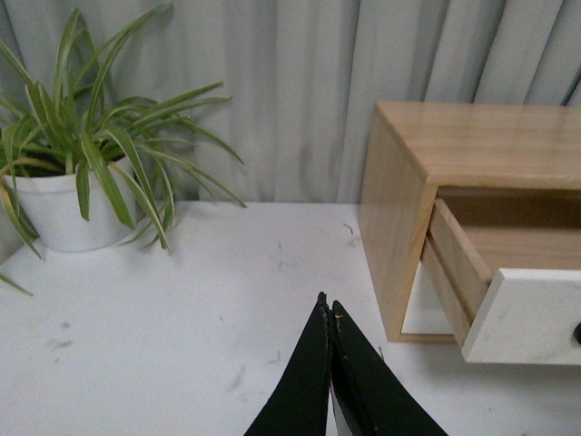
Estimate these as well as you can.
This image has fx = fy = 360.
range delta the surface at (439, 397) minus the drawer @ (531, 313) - 14.4 centimetres
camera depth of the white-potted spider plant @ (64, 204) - 50.1 centimetres
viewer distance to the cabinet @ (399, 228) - 38.8 centimetres
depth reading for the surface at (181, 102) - 58.9 centimetres
